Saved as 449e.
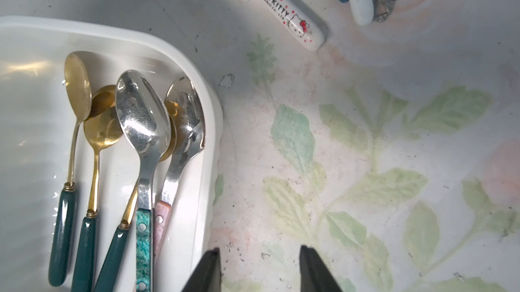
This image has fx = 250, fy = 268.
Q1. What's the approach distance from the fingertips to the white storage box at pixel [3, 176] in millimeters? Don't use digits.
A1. seventy-five millimetres

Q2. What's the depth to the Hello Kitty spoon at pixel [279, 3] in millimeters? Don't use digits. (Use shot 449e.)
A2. one hundred seventy-five millimetres

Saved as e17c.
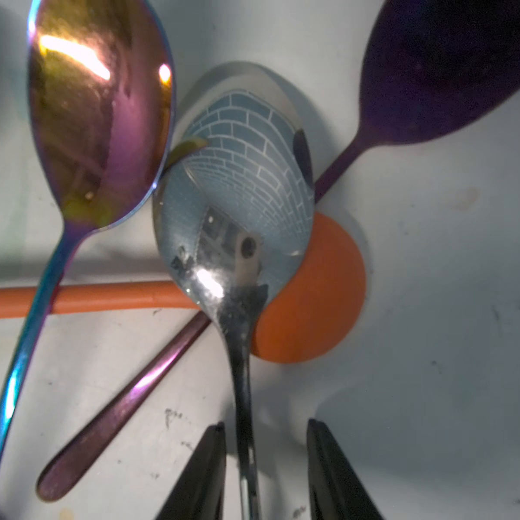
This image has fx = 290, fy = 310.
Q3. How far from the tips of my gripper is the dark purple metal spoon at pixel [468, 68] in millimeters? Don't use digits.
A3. one hundred fourteen millimetres

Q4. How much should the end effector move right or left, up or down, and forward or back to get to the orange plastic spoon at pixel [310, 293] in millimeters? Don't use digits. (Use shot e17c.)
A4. right: sixteen millimetres, then up: forty-two millimetres, then forward: eleven millimetres

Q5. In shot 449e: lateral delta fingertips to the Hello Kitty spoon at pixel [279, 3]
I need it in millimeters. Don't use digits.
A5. right: nineteen millimetres

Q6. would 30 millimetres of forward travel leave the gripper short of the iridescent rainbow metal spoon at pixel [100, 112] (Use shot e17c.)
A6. no

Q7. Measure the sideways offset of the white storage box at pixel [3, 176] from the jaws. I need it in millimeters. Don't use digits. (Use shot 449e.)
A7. left: one hundred seventy-nine millimetres

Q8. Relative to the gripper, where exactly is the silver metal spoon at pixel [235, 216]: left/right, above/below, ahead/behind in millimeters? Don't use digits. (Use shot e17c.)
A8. left: six millimetres, then up: sixty-four millimetres, then forward: twelve millimetres

